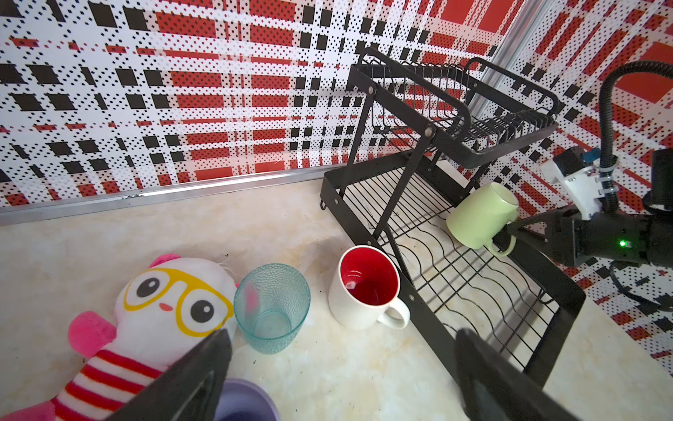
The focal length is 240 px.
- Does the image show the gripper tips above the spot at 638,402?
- Yes
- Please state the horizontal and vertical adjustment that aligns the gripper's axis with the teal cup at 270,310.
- 3.8 inches left; 7.0 inches down
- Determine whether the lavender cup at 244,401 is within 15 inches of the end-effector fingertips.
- Yes
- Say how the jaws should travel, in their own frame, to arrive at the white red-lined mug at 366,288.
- 1.6 inches right; 7.3 inches down; 8.5 inches forward
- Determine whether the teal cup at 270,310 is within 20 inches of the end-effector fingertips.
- Yes
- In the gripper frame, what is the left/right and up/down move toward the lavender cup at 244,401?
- 3.1 inches left; 5.3 inches down
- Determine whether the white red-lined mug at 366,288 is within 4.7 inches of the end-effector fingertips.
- No
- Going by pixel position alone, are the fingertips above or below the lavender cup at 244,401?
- Above
